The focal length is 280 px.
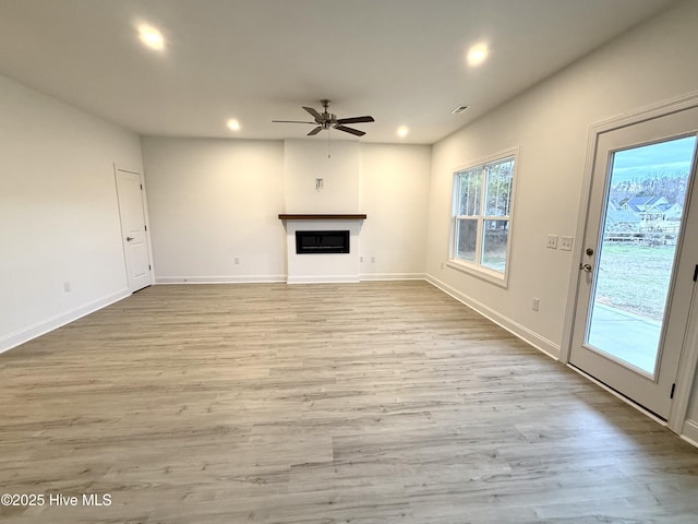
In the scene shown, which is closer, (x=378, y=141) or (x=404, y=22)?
(x=404, y=22)

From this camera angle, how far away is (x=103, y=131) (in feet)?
13.8

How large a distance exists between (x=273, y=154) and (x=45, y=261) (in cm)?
364

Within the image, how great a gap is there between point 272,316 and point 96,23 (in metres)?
3.16

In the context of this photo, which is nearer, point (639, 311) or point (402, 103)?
point (639, 311)

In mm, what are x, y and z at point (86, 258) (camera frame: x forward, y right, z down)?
(3920, -3619, -53)

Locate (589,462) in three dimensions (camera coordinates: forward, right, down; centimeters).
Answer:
(160, 135, 112)

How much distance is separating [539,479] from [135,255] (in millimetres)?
6060

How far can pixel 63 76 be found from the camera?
2898 millimetres

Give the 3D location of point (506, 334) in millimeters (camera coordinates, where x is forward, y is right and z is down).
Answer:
(3311, 1836, 845)

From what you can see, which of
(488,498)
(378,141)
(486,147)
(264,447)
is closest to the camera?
(488,498)

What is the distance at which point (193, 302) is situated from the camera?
14.6 feet

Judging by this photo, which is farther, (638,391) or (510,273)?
(510,273)

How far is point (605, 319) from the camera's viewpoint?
236cm

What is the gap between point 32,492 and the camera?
1.41 m

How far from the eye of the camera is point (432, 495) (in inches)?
55.6

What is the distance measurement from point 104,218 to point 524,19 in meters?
5.51

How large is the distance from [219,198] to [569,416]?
579 cm

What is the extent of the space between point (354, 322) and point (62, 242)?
12.4 ft

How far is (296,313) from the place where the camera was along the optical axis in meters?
3.95

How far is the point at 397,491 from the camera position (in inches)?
56.2

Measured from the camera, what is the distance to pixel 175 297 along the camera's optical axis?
186 inches

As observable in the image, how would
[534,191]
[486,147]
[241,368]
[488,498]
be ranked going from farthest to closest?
[486,147]
[534,191]
[241,368]
[488,498]
